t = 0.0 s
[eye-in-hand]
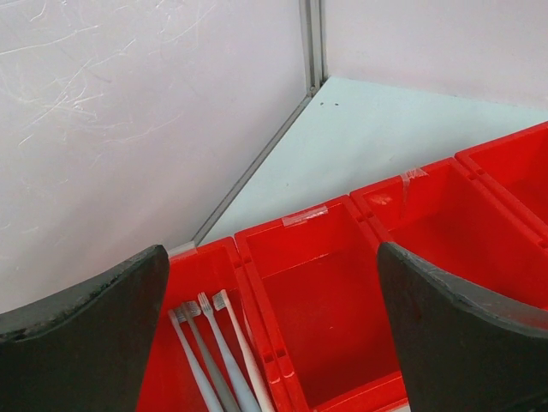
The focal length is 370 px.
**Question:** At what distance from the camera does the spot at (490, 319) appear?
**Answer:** 7.2 centimeters

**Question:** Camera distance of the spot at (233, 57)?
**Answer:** 48.5 centimeters

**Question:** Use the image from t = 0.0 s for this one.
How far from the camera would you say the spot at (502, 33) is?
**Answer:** 50.0 centimeters

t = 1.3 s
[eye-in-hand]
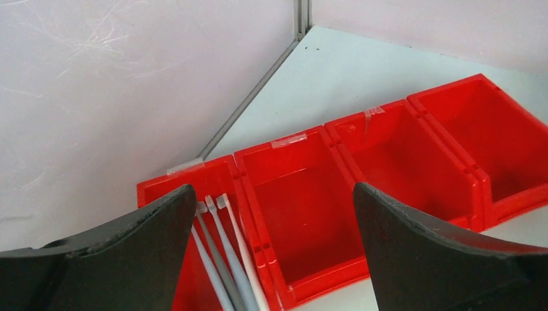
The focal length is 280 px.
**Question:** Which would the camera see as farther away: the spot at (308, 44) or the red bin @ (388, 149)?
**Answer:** the spot at (308, 44)

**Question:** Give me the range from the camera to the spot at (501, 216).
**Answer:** 31.6 centimeters

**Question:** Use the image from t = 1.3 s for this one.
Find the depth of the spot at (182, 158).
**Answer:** 46.7 centimeters

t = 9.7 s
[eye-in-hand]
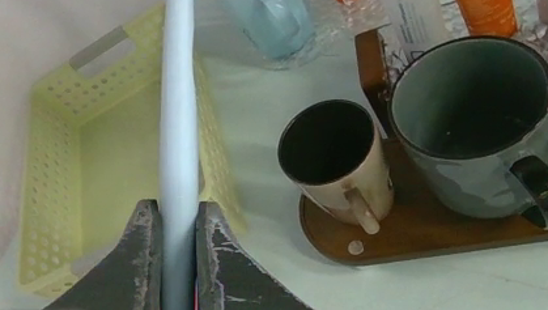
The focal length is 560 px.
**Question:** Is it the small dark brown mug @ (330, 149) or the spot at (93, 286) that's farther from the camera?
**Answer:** the small dark brown mug @ (330, 149)

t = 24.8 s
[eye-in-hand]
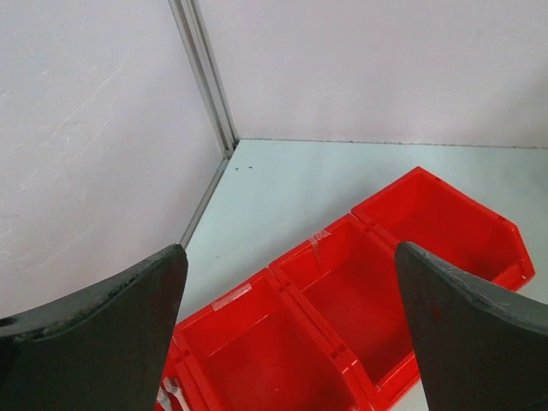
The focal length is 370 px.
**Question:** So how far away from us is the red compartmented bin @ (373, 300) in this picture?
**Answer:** 44.1 centimeters

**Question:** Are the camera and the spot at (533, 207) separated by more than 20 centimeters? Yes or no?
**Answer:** yes

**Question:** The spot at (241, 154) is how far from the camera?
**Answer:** 69.3 centimeters

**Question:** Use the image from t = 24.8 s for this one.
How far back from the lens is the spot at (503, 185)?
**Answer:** 53.0 centimeters

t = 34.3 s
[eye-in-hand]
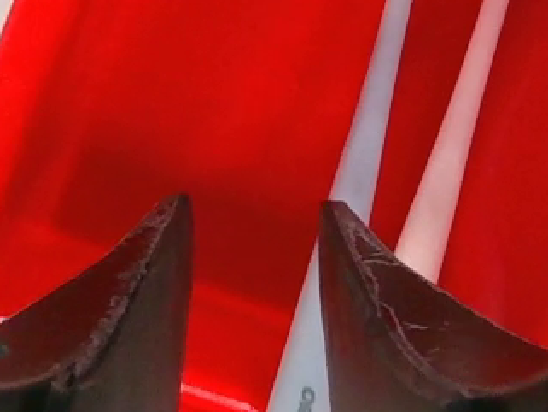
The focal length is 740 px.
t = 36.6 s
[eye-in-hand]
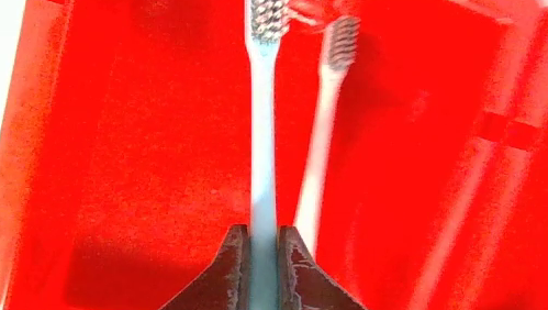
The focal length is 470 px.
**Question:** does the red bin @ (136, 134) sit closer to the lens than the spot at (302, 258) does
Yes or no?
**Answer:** no

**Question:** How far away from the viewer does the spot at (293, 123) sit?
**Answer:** 19.4 centimeters

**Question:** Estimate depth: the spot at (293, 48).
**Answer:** 18.8 centimeters

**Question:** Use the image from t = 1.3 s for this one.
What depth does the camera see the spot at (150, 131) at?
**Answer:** 38.8 centimeters

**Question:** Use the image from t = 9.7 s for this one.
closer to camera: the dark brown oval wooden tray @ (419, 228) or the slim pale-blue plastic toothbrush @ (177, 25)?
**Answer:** the slim pale-blue plastic toothbrush

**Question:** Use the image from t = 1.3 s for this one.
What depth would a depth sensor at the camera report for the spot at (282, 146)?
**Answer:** 34.6 centimeters

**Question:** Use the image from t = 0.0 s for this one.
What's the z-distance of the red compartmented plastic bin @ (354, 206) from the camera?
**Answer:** 35.5 centimeters

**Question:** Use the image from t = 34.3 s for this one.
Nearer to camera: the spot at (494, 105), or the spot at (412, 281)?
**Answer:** the spot at (412, 281)

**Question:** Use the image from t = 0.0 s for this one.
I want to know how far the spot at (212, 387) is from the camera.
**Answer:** 30.3 centimeters

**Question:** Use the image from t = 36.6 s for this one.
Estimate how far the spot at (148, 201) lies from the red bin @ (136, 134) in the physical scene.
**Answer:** 2.8 centimeters

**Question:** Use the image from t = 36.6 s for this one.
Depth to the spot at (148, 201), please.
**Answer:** 19.0 centimeters

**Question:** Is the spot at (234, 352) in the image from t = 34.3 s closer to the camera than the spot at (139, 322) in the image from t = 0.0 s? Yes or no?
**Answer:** no

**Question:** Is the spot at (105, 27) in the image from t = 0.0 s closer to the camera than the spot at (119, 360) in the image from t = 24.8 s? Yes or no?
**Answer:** no

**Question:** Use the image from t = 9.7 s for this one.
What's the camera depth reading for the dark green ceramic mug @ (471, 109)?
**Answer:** 40.5 centimeters

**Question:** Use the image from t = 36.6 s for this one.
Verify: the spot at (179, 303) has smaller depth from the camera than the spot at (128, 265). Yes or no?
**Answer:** yes

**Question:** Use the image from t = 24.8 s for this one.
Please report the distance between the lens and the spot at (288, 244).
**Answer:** 52.7 centimeters

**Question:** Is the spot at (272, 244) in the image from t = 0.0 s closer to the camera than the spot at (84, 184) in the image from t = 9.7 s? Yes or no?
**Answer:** yes

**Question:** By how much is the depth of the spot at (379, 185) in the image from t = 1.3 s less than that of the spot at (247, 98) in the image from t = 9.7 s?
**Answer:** 21.3 centimeters

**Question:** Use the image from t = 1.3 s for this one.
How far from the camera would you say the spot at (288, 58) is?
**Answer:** 57.1 centimeters

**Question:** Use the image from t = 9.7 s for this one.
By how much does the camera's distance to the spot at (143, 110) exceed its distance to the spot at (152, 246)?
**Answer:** 56.0 centimeters

